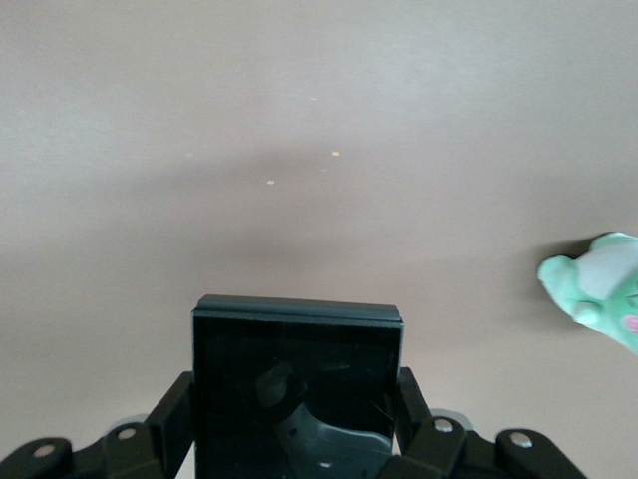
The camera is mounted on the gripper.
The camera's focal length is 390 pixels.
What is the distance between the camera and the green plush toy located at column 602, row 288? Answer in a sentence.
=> Its depth is about 367 mm.
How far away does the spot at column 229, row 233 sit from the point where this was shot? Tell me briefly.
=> 468 mm or so.
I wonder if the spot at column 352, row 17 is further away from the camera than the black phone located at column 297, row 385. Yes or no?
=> Yes
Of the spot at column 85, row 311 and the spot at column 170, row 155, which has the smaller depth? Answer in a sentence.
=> The spot at column 170, row 155 is closer to the camera.
